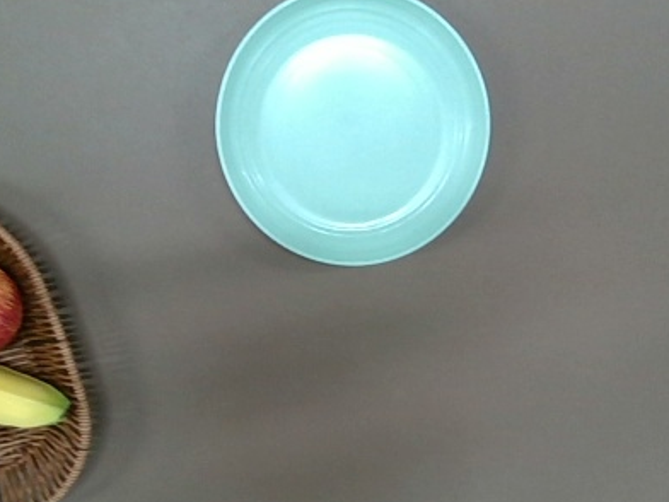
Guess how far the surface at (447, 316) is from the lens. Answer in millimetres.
roughly 542 millimetres
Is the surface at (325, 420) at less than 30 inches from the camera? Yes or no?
yes
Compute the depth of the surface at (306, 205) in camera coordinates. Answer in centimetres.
roughly 50.8 centimetres
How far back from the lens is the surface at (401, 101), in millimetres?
roughly 499 millimetres
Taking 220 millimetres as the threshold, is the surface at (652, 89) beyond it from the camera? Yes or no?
yes
